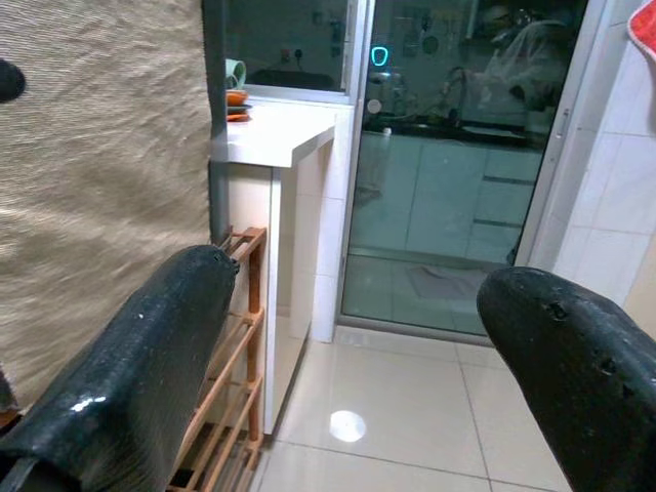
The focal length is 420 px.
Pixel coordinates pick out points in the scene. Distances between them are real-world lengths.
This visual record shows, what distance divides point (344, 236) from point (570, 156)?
637mm

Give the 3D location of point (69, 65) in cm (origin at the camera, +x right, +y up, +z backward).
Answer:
(-18.4, 12.5, -28.8)

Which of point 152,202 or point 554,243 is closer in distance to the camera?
point 152,202

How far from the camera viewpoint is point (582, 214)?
107.1 centimetres

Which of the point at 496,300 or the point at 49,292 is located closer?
the point at 496,300

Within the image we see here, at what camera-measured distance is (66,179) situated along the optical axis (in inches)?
11.70

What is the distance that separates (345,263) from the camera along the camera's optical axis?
1.330 meters

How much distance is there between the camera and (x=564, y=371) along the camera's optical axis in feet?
0.236

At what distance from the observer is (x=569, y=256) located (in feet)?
3.653

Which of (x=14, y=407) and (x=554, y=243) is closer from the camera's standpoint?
(x=14, y=407)

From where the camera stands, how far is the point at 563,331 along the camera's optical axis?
0.072 m

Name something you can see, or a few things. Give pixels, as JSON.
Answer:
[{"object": "white counter", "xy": [276, 129]}]

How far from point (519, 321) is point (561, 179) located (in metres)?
1.193

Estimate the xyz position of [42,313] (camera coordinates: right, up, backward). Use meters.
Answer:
(-0.207, -0.050, -0.295)

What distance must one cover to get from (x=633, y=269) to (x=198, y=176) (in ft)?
3.761

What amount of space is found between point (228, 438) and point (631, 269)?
1088 millimetres

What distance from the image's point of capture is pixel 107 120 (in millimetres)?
328

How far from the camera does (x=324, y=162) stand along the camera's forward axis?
42.90 inches
